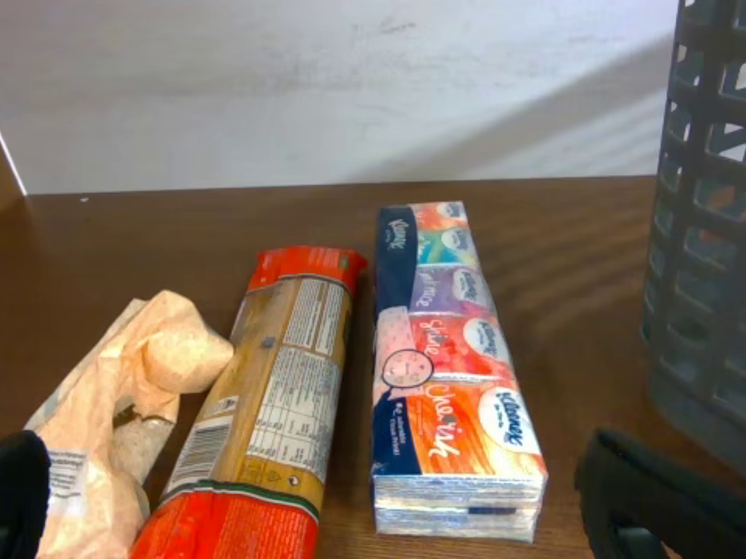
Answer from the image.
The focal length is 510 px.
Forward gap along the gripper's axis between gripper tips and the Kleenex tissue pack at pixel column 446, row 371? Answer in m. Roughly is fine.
About 0.14 m along the axis.
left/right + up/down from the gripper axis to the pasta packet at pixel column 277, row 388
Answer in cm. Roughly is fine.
In the gripper's frame, pointing the fingers straight at the pasta packet at pixel column 277, row 388 calls for a shift of 3 cm to the left and 11 cm down.
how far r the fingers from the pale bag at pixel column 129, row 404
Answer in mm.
Roughly 251 mm.
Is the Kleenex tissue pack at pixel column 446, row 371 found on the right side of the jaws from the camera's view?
Yep
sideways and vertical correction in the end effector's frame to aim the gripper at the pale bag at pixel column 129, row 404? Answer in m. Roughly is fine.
In the gripper frame, pointing the fingers straight at the pale bag at pixel column 129, row 404 calls for a shift of 0.12 m to the left and 0.13 m down.
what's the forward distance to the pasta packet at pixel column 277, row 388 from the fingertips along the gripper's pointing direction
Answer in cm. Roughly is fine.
Around 16 cm forward.
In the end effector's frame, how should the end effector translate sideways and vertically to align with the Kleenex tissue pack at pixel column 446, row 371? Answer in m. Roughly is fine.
Move the gripper 0.06 m to the right and 0.08 m down.
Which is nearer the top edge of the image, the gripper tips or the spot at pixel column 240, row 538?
The gripper tips are closer to the top edge than the spot at pixel column 240, row 538.
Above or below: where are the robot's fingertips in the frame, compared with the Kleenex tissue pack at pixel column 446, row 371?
The robot's fingertips appear below the Kleenex tissue pack at pixel column 446, row 371 in the frame.
